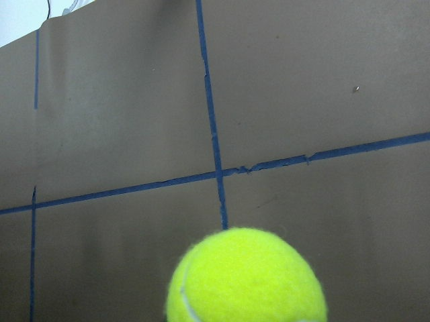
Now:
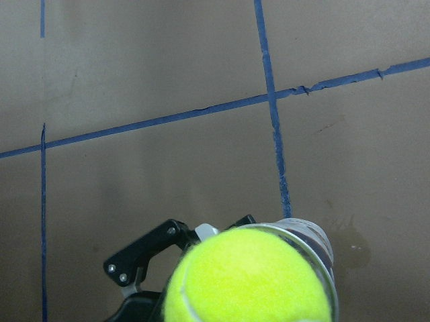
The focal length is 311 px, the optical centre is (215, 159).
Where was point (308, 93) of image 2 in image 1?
[248, 173]
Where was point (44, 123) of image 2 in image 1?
[35, 186]
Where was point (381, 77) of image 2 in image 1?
[307, 162]
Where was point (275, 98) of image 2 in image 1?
[222, 176]
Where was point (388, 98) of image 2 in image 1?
[312, 181]
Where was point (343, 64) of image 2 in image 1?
[276, 149]
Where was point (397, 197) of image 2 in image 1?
[319, 271]
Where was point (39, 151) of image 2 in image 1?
[30, 210]
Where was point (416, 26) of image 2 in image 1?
[336, 118]
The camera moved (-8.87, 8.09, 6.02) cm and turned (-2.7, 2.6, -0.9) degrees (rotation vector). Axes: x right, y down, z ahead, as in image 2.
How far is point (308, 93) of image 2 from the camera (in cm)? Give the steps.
Match in image 1: (248, 173)
Lens distortion: small
Corrected for the turn = (248, 173) rotated by (2.7, -2.6, 0.9) degrees = (234, 159)
Shift in x = 234 - 308 = -74 px
Pixels from centre = 234 - 215 = 19 px
Depth = (focal length * move right - pixels from centre * move ahead) / shift = (311 * (-8.87) - 19 * 6.02) / (-74) = (-2758.57 - 114.38) / (-74) = -2872.95 / (-74) = 38.8 cm
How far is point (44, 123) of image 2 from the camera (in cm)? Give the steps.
Match in image 1: (35, 186)
Lens distortion: small
Corrected for the turn = (35, 186) rotated by (2.7, -2.6, 0.9) degrees = (16, 169)
Shift in y = 169 - 123 = 46 px
Pixels from centre = 169 - 159 = 10 px
Depth = (focal length * move down - pixels from centre * move ahead) / shift = (311 * 8.09 - 10 * 6.02) / 46 = (2515.99 - 60.2) / 46 = 2455.79 / 46 = 53.4 cm
